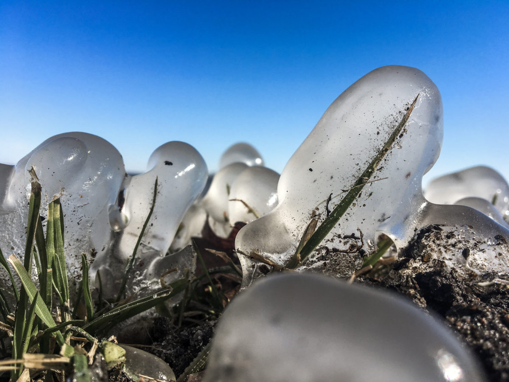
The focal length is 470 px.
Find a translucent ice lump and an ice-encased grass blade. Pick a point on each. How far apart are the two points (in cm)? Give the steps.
Translucent ice lump: at (351, 158), depth ≈ 13.1 cm
Ice-encased grass blade: at (353, 192), depth ≈ 13.1 cm
Offset in the image plane ≈ 0.9 cm
Depth offset = 13.1 - 13.1 = 0.0 cm
Distance = √(offset in the image plane² + depth offset²) = √(0.9² + 0.0²) = 0.9 cm
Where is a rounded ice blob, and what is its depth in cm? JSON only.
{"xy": [241, 155], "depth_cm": 34.3}
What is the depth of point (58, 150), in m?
0.142
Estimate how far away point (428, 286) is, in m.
0.119
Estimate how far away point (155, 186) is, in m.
0.169
